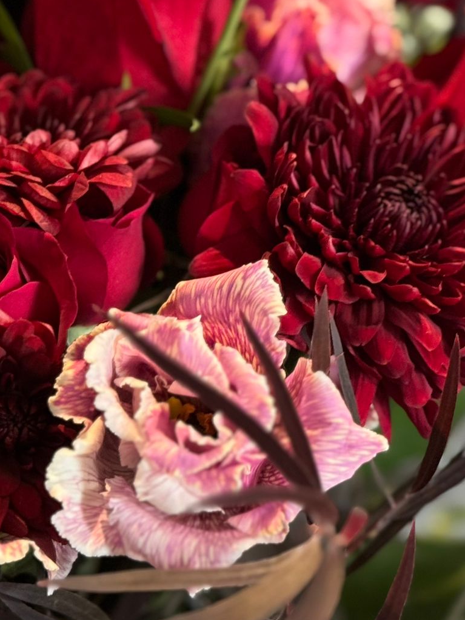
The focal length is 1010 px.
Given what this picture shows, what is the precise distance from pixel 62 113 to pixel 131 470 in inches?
4.4

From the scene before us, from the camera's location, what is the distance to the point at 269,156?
0.28 metres

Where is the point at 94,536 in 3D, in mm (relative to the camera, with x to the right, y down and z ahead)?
(-30, 49, 226)

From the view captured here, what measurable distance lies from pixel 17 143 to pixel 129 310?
0.06 metres

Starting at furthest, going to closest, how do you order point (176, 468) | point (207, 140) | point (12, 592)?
point (207, 140), point (12, 592), point (176, 468)

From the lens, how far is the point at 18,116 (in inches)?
11.3

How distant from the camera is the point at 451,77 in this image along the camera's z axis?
35 cm

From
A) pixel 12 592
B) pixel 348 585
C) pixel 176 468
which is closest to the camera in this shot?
pixel 176 468

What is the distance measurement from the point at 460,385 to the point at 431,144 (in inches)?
2.9

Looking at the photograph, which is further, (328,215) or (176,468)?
(328,215)

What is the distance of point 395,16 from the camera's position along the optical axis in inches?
15.7

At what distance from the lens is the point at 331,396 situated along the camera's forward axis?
22 centimetres

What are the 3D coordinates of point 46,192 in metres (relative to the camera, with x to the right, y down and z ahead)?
(-0.05, -0.03, 0.26)

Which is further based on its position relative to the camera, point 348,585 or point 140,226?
point 348,585

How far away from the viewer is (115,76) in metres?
0.32

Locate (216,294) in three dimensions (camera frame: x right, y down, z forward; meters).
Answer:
(0.00, 0.00, 0.24)

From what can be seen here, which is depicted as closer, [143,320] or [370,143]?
[143,320]

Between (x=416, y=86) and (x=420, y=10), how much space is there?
14cm

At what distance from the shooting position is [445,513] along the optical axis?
1.88 ft

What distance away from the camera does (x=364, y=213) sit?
0.28 m

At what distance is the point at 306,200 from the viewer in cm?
27

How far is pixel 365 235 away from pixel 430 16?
0.19 m

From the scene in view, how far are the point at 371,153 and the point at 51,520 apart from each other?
132 mm
